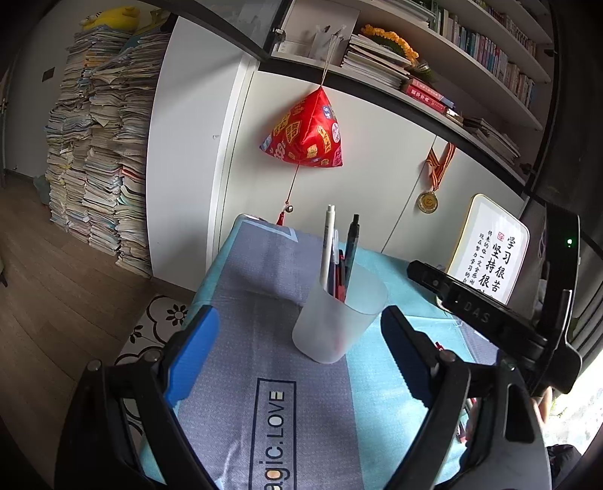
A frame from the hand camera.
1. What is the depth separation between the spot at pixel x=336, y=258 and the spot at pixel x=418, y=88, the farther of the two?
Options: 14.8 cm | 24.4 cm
24.4 cm
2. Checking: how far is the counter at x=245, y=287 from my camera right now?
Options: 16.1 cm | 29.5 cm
29.5 cm
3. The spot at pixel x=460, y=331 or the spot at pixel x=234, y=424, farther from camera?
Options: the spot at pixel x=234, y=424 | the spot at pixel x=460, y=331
the spot at pixel x=460, y=331
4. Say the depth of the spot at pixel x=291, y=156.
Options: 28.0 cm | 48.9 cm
48.9 cm
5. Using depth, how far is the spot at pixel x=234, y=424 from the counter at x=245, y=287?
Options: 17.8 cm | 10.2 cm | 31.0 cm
17.8 cm
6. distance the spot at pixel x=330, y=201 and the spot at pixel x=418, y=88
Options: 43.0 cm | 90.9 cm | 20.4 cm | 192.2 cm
43.0 cm
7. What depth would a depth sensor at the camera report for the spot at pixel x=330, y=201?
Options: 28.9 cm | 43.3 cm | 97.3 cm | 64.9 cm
64.9 cm
